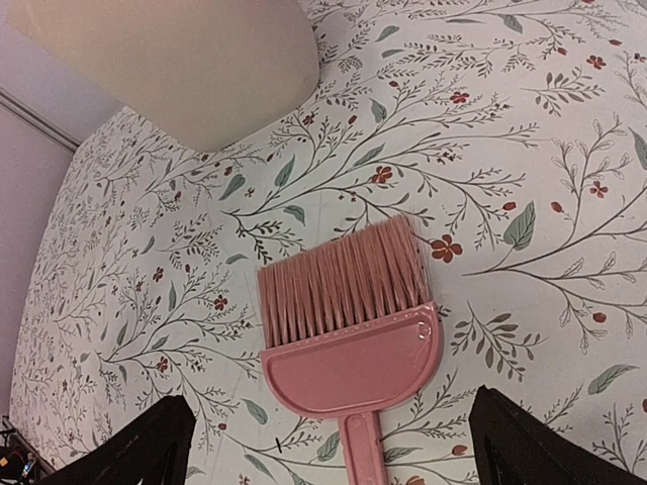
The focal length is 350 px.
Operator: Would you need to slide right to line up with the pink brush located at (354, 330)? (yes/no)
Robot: Yes
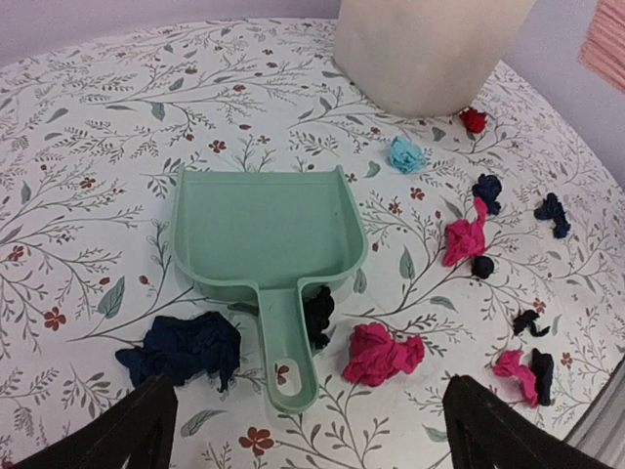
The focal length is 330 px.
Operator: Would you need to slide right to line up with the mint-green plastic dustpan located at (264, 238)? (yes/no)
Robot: No
